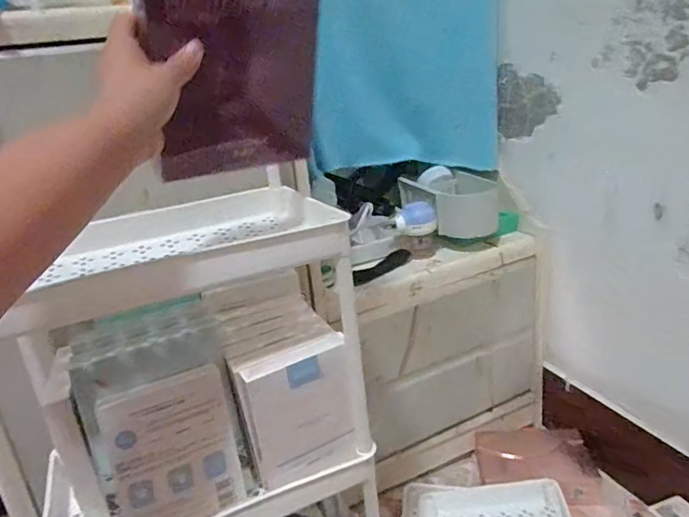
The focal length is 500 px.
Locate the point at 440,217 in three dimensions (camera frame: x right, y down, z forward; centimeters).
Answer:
(14.8, -6.4, 77.9)

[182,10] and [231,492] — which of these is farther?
[231,492]

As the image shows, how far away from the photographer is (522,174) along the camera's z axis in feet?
2.77

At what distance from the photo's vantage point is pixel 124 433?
0.44 metres

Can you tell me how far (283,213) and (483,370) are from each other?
46.6 centimetres

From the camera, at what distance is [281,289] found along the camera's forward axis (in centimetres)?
60.0

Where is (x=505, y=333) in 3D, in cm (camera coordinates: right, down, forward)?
(26.7, 12.3, 84.1)

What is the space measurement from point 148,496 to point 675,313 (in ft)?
2.24

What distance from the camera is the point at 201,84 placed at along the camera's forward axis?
39.4cm

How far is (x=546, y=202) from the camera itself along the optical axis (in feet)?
2.71

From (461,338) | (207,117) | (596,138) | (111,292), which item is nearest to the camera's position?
(111,292)

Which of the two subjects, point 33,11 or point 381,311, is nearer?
point 33,11

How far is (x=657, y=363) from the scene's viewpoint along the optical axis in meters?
0.74

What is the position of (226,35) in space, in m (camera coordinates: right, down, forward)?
(-0.093, -0.175, 0.386)

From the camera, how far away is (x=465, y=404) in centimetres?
85.2

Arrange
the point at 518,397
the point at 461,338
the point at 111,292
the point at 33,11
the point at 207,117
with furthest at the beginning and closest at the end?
the point at 518,397 > the point at 461,338 > the point at 33,11 > the point at 207,117 > the point at 111,292

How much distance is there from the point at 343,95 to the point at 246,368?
0.59 metres

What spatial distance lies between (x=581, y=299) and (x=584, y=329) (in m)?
0.05

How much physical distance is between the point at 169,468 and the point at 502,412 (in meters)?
0.63

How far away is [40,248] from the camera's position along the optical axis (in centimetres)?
28.0

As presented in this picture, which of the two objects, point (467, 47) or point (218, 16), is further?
point (467, 47)

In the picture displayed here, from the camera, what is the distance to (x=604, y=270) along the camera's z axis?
77.3 cm

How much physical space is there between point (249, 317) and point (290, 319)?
5.0 centimetres
